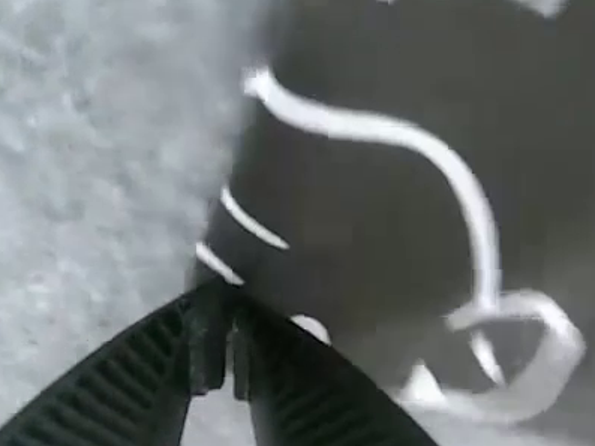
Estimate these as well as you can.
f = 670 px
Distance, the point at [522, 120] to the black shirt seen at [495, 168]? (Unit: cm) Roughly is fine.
1 centimetre
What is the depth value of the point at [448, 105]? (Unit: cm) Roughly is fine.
11 centimetres
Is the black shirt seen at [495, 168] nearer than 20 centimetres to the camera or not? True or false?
true
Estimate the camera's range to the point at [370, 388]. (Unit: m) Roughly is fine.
0.10 metres
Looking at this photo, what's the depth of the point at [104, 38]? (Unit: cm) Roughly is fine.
11 centimetres
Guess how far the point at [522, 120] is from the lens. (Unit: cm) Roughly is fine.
11 centimetres
